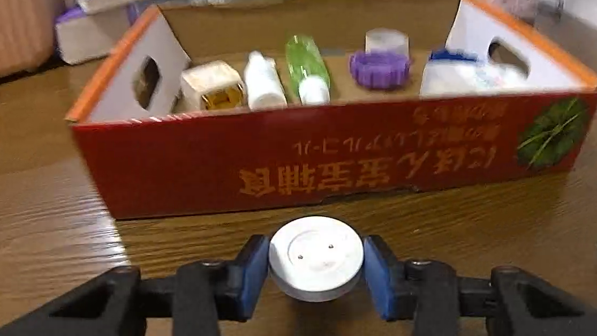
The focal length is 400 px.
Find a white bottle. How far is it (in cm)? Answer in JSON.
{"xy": [264, 81], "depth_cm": 30.9}
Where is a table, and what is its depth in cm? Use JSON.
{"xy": [25, 207], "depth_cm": 22.7}
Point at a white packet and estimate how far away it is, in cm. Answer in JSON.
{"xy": [471, 78], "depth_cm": 27.5}
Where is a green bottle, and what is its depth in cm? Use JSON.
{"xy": [308, 68], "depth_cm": 32.5}
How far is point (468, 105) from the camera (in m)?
0.204
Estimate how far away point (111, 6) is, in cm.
40.1
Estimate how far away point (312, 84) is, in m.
0.305
